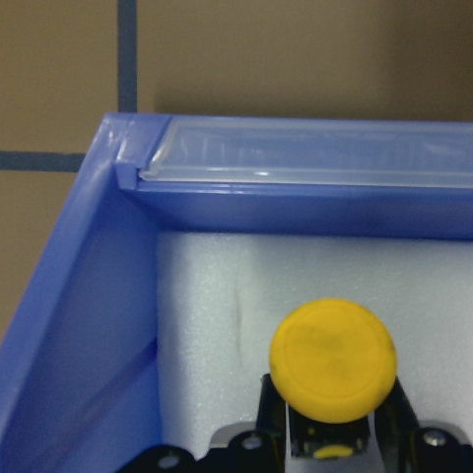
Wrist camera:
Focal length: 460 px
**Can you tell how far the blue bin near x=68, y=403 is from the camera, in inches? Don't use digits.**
Six inches

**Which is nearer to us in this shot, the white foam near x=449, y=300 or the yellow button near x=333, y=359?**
The yellow button

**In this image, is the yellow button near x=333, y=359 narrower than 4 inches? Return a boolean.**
True

